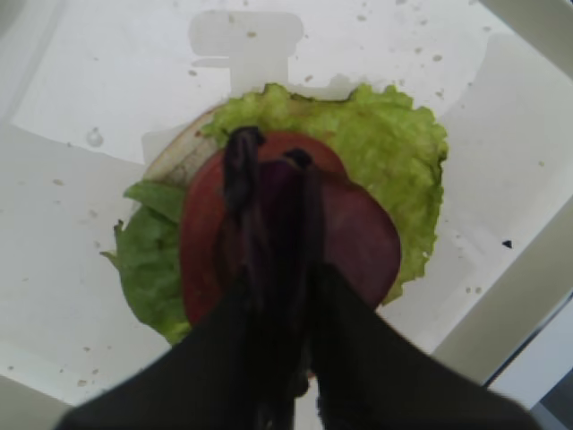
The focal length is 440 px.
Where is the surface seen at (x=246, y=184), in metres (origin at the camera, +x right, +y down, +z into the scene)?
(-0.010, -0.002, 0.107)

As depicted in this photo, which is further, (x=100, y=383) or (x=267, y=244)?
(x=100, y=383)

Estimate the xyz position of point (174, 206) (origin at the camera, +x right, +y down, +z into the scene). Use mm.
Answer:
(-37, 4, 145)

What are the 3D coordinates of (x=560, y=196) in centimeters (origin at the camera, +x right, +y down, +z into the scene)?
(11.2, 0.1, 18.2)

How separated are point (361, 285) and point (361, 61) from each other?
79mm

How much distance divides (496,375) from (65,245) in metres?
0.181

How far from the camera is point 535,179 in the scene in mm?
179

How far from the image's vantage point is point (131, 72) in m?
0.154

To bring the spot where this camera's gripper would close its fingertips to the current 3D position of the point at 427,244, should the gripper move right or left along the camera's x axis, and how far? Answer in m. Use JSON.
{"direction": "right", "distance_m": 0.049}

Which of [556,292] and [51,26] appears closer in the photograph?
[51,26]

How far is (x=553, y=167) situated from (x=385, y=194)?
0.073 metres

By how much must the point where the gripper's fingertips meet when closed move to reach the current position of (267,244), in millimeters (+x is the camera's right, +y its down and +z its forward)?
(-6, -16, -15)

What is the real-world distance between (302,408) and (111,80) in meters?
0.168

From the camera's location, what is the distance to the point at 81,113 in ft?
0.518

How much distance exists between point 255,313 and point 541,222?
147 mm

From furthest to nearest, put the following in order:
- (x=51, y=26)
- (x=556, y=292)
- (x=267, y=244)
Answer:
(x=556, y=292)
(x=51, y=26)
(x=267, y=244)

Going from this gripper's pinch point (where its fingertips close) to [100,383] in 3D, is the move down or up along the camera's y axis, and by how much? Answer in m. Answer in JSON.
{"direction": "down", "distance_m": 0.057}

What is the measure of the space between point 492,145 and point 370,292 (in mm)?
79

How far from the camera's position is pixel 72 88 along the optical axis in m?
0.155

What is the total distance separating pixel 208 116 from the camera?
0.150m

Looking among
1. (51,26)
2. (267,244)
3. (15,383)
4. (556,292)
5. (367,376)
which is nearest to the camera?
(367,376)

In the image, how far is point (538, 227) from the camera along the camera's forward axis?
0.611ft

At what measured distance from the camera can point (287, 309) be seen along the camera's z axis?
0.107 meters

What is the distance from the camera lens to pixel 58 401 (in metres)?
0.198

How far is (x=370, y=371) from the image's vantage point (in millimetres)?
68

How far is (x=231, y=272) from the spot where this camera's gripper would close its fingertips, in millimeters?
22

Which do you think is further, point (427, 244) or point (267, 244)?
point (427, 244)
